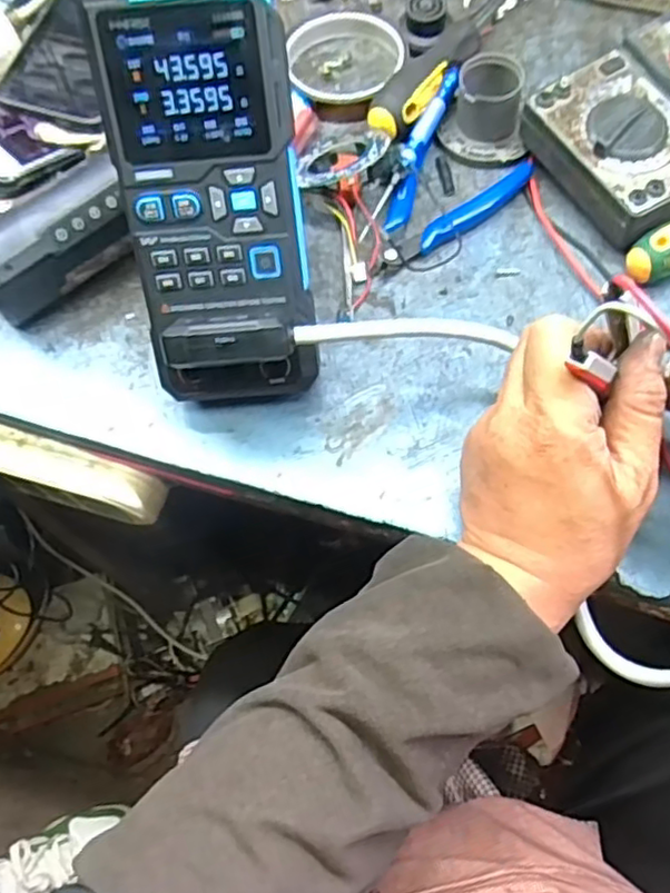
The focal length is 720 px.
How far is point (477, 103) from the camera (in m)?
0.447
